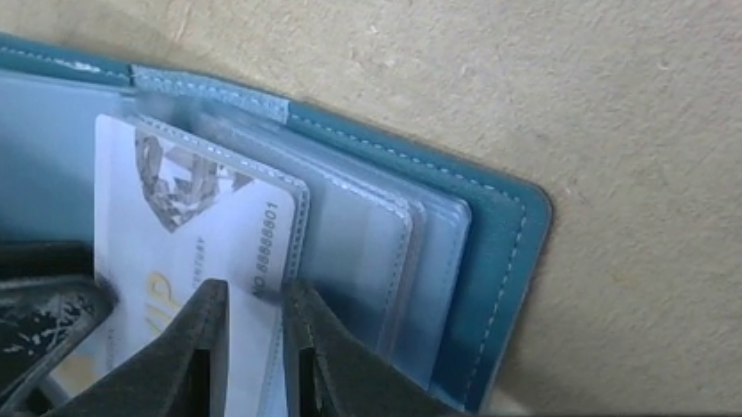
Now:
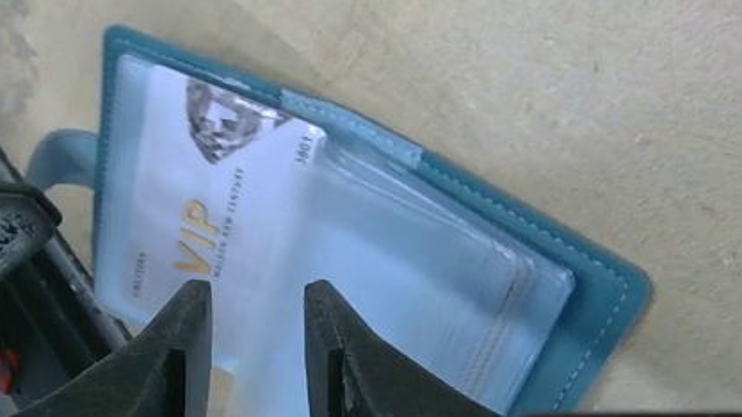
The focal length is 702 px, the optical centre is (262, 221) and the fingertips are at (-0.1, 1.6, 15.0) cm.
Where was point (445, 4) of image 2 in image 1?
out of view
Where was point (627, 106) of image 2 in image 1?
[447, 35]
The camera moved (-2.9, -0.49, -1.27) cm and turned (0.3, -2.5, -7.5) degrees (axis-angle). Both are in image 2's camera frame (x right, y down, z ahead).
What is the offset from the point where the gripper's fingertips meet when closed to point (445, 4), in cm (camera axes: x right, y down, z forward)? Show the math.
Match in image 1: out of view, so can't triangulate
Depth by eye: about 15.8 cm
Right of the camera = (x - centre x) * depth / focal length = (445 - 262) * 15.8 / 702 = 4.1 cm
Down from the camera = (y - centre y) * depth / focal length = (4 - 221) * 15.8 / 702 = -4.9 cm
Offset = (right, down, depth) - fingertips = (4.1, -4.9, 15.8) - (-0.1, 1.6, 15.0) = (4.2, -6.5, 0.8) cm
Would closing now pinch that exact spot? no
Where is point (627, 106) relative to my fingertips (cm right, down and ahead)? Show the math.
Match in image 1: (447, 35)
Lens distortion: small
Without the rotation = (447, 35) rotated by (-0.3, 2.5, 7.5) degrees = (503, 65)
Shift in x = 503 - 627 = -124 px
Pixels from centre = 503 - 262 = 241 px
Depth = (focal length * move right - pixels from centre * move ahead) / shift = (702 * (-2.9) - 241 * (-1.27)) / (-124) = (-2035.8 - (-306.07)) / (-124) = -1729.73 / (-124) = 13.9 cm
Right of the camera = (x - centre x) * depth / focal length = (627 - 262) * 13.9 / 702 = 7.2 cm
Down from the camera = (y - centre y) * depth / focal length = (106 - 221) * 13.9 / 702 = -2.3 cm
Offset = (right, down, depth) - fingertips = (7.2, -2.3, 13.9) - (-0.1, 1.6, 15.0) = (7.3, -3.9, -1.1) cm
Would closing now pinch that exact spot? no
